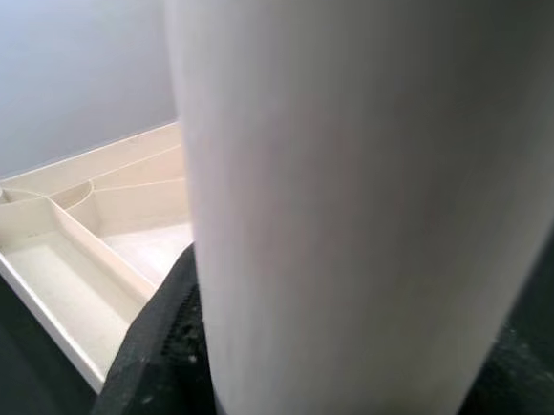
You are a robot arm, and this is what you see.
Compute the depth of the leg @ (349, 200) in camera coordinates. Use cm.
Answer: About 4.9 cm
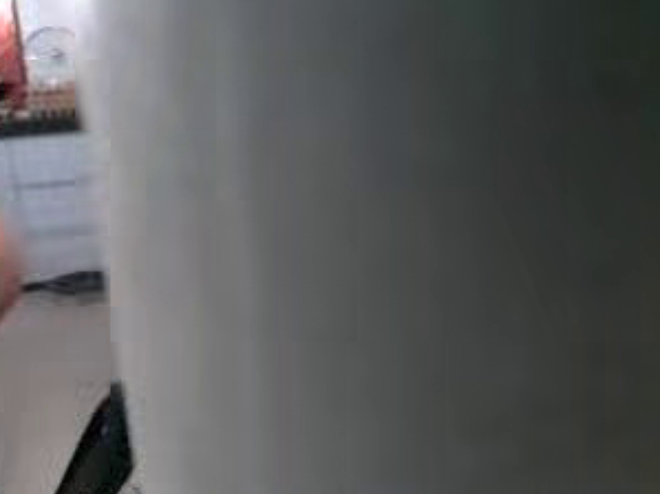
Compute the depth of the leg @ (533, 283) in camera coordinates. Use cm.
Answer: About 4.5 cm
